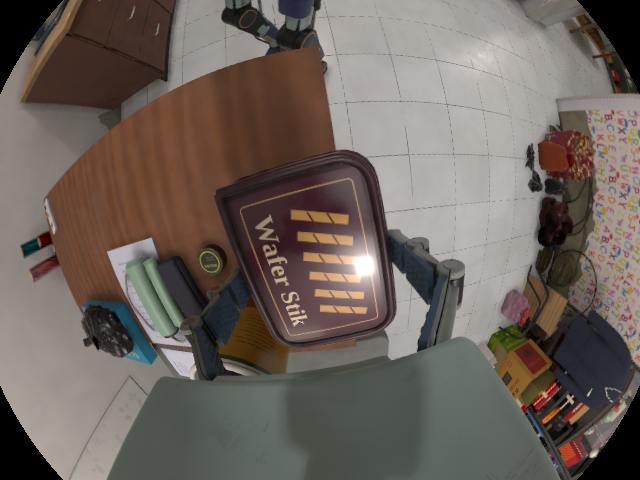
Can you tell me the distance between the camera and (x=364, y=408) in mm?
31

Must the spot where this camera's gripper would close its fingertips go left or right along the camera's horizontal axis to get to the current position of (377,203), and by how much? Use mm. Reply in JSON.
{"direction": "right", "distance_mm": 43}

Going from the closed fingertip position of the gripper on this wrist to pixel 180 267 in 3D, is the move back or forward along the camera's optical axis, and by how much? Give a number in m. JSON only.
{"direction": "forward", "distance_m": 0.173}

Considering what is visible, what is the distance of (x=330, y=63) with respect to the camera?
83.8cm

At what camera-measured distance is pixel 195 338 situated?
90 mm

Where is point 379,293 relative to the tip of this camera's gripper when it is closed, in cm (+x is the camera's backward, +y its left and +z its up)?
(-0.1, -5.3, -2.4)

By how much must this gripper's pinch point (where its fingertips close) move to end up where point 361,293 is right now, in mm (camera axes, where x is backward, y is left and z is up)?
(0, -38, -23)

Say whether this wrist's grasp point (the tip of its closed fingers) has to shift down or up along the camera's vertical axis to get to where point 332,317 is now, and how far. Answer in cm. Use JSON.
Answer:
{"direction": "down", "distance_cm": 4.7}

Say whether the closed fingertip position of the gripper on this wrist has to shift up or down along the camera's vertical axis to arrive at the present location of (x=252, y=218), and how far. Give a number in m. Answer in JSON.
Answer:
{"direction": "up", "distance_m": 0.037}

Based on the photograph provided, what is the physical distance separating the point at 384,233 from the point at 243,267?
0.11 m

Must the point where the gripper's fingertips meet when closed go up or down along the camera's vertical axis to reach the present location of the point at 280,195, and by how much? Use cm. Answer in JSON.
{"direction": "up", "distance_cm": 5.2}

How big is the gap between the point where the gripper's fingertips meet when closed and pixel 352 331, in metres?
0.07

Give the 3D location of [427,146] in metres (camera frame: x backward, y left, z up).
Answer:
(-0.980, -0.589, 0.512)

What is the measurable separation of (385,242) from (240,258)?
0.363ft

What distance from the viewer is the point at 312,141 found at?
0.976ft

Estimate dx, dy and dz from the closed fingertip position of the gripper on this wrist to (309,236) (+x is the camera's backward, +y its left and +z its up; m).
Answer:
(0.016, 0.004, 0.024)

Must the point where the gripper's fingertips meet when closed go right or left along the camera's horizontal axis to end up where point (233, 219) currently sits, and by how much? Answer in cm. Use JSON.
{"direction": "left", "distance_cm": 6.1}

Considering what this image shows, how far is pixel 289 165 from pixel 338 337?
15.4 centimetres

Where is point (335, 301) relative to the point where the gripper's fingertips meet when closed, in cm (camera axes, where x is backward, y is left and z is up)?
(-0.3, -1.6, -3.0)

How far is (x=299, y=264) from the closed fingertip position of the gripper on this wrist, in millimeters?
15
